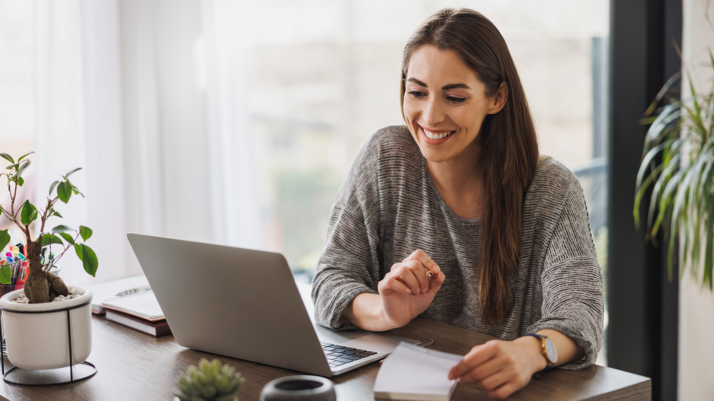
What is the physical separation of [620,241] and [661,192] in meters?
0.41

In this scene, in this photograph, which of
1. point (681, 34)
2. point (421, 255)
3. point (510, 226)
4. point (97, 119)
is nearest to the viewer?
point (421, 255)

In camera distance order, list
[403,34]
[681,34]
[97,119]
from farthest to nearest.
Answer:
1. [403,34]
2. [97,119]
3. [681,34]

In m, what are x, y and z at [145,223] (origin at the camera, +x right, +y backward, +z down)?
(-0.88, -2.55, 0.09)

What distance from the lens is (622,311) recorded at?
1.80m

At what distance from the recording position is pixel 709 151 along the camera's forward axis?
0.77 meters

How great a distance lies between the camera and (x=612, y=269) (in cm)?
183

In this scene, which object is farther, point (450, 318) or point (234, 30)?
point (234, 30)

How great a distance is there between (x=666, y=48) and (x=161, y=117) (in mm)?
1894

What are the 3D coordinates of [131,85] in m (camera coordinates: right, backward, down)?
(-0.91, -2.47, -0.46)

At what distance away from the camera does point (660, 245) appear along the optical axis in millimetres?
1740

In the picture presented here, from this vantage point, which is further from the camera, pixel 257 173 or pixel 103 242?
pixel 257 173

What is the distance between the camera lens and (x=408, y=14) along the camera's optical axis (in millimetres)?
2916

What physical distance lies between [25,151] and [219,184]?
0.77 m

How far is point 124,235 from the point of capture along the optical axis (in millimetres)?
2518

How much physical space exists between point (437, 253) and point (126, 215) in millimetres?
1598

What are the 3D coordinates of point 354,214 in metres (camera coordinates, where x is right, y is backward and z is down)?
(0.00, -1.46, 0.03)

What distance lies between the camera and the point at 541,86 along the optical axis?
7.99 ft

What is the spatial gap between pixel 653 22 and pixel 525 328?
93 centimetres

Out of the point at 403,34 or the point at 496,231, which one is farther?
the point at 403,34

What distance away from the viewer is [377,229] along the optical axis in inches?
58.2

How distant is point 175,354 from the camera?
1.04 m

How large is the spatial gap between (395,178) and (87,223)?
1452 millimetres
